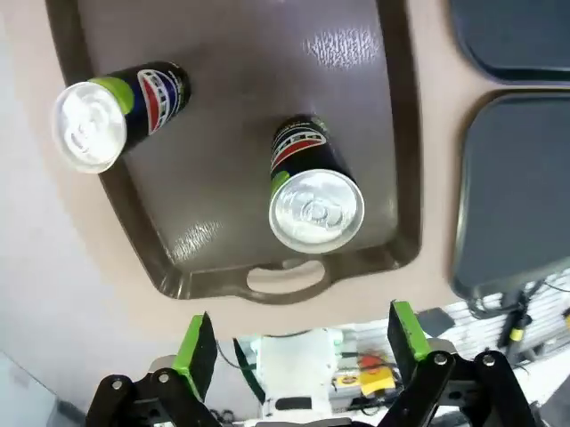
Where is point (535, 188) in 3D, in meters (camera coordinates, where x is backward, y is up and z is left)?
(-0.295, 0.035, -0.292)

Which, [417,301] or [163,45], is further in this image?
[417,301]

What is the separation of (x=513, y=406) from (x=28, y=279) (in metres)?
0.585

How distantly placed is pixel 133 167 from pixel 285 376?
432mm

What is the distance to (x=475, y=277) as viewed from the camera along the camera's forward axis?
1.188 ft

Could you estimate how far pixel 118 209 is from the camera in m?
0.287

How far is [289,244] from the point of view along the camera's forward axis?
0.183 metres

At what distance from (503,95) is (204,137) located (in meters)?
0.286

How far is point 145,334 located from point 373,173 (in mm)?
391

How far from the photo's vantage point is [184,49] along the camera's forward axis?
231 mm

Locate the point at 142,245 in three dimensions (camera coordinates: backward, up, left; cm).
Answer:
(-31.7, -2.9, 15.0)

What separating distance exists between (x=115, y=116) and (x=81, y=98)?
2.4 centimetres

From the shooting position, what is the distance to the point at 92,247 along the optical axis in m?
0.346

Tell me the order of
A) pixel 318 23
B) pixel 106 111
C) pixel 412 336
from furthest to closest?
pixel 318 23 → pixel 106 111 → pixel 412 336

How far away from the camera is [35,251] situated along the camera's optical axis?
357 millimetres

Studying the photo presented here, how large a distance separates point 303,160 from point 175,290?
9.96 inches

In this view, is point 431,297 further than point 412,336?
Yes

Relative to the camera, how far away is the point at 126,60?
0.233 meters

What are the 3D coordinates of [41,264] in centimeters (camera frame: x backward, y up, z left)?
(-37.1, -6.7, 35.3)

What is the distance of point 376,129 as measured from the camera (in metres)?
0.267

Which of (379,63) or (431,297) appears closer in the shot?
(379,63)

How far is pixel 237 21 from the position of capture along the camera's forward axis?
22.1cm

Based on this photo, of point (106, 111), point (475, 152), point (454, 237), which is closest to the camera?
point (106, 111)
